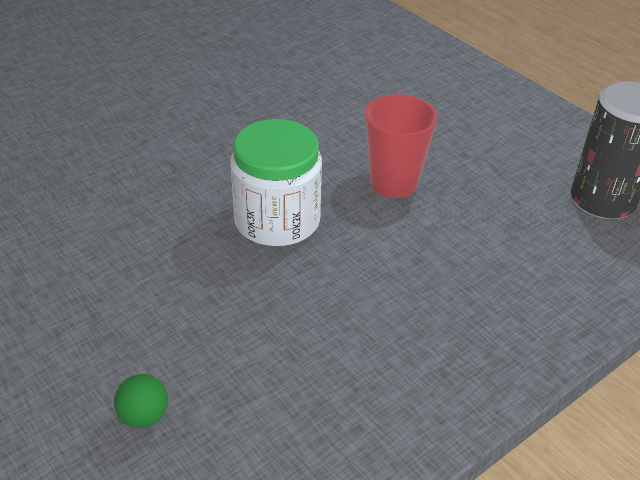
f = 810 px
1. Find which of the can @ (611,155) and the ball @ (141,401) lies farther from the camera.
can
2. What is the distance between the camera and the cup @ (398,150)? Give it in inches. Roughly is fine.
30
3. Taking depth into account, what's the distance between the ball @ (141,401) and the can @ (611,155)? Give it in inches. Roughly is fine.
19
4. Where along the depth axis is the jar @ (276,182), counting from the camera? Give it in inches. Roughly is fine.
28
